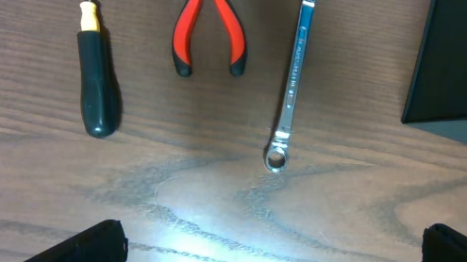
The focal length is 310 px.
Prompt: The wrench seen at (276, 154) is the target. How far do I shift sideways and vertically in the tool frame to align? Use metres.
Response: 0.001 m right and 0.052 m down.

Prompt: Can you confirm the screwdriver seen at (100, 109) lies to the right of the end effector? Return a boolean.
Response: False

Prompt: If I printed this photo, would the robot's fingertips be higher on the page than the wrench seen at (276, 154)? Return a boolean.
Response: False.

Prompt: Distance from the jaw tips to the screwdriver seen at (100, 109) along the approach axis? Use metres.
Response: 0.125 m.

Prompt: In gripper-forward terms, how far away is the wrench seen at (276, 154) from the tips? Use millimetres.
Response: 140 mm.

